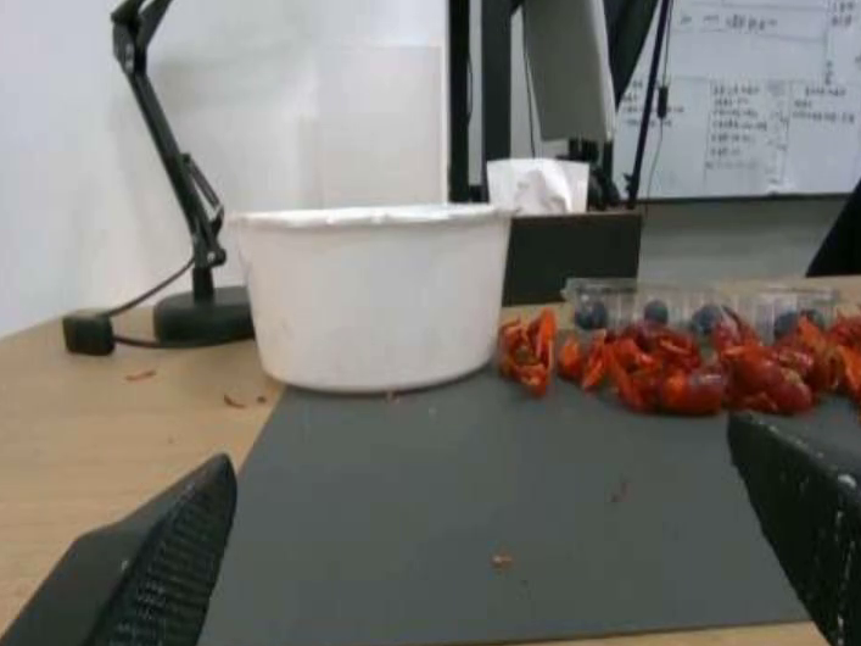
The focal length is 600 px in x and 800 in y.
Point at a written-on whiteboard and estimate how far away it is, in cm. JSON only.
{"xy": [808, 73], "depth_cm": 246.6}
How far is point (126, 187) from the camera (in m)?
0.756
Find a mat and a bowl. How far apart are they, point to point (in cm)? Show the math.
Mat: at (477, 505), depth ~ 26.6 cm
Bowl: at (374, 299), depth ~ 38.1 cm
Difference across the image ~ 10.0 cm
Depth difference = 38.1 - 26.6 = 11.5 cm
Distance = sqrt(difference across the image**2 + depth difference**2) = sqrt(10.0**2 + 11.5**2) = 15.2 cm
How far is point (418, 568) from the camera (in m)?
0.224
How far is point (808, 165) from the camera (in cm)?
255.4
